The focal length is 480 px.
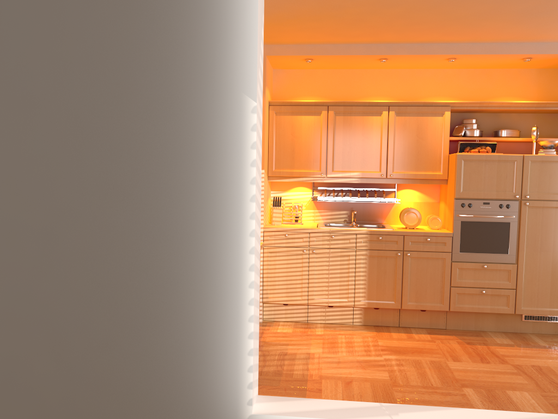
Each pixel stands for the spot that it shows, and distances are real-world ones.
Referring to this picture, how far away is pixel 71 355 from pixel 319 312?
3795 mm

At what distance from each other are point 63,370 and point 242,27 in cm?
94

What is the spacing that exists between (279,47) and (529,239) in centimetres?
295

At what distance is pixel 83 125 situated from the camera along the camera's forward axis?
116 cm

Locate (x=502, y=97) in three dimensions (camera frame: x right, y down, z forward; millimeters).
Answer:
(2305, -1151, 4991)

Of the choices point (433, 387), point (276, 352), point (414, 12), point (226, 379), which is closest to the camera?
point (226, 379)

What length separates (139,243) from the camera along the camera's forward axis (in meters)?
1.17

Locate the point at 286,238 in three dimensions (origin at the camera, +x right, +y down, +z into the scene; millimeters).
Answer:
(77, 279, 4718)

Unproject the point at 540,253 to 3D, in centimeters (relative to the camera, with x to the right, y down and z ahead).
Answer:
(244, 41, 449)

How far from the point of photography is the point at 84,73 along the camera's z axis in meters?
1.15

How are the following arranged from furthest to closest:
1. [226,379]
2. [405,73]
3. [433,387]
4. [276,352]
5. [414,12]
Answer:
[405,73], [276,352], [414,12], [433,387], [226,379]

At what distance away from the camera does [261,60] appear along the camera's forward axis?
1169 mm

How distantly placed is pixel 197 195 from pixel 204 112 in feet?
0.64

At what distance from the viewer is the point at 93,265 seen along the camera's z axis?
1.18 meters

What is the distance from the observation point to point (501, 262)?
4.53 meters

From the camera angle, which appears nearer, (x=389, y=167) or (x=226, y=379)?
(x=226, y=379)

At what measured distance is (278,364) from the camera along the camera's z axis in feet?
12.3

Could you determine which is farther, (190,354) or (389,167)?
(389,167)

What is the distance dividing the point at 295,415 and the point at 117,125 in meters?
0.81

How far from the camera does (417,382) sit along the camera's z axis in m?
3.48

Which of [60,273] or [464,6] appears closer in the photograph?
[60,273]

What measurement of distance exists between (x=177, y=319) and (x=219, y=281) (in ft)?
0.46

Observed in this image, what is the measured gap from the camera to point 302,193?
5264 mm
